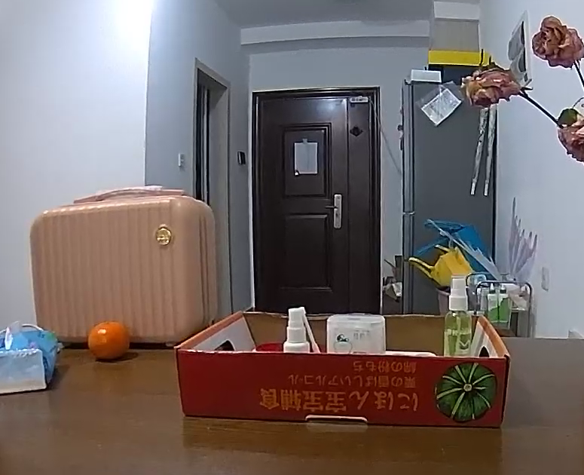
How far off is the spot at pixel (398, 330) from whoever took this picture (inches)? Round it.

~28 inches

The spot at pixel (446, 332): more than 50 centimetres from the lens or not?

yes

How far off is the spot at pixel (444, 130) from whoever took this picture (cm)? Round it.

~322 centimetres

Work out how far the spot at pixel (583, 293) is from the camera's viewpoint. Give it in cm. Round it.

~155 centimetres

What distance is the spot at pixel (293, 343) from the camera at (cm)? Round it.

~59 centimetres

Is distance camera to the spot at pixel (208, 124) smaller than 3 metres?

no

